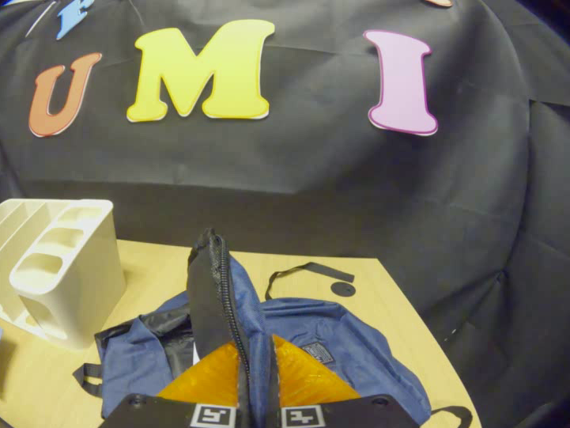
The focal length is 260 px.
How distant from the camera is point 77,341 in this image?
9.58 inches

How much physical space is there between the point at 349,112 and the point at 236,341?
53.6cm

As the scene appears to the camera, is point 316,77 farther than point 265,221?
No

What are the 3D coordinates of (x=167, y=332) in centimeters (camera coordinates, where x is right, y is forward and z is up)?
(-16.3, 30.3, -18.6)

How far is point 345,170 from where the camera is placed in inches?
22.02

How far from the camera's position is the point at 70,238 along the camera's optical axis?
1.041ft

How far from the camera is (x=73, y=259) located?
25.2 centimetres

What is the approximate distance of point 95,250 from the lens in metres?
0.312

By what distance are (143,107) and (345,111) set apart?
0.470 metres

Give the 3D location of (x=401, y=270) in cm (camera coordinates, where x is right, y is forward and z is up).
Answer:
(32.3, 64.7, -16.1)

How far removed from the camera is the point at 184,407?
2.11 inches

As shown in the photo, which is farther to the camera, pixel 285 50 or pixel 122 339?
pixel 285 50

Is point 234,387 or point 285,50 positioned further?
point 285,50

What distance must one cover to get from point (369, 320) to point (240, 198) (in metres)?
0.402

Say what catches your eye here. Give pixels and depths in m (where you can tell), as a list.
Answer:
- table [386,293]: 0.534 m
- schoolbag [323,343]
- bookshelf [58,270]

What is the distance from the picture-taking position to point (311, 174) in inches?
22.17

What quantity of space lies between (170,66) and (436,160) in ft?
2.226

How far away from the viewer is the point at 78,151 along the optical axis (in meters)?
0.543
